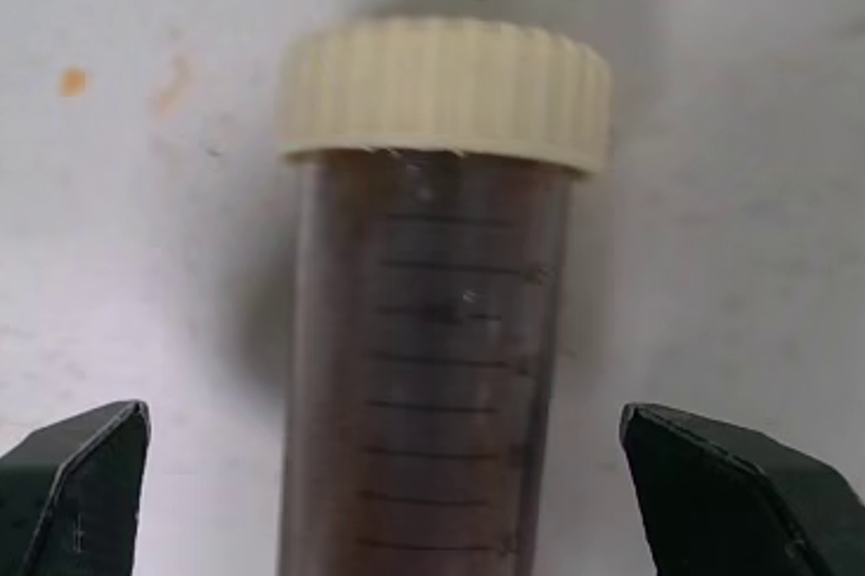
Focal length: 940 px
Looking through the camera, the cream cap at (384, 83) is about 87 mm away.
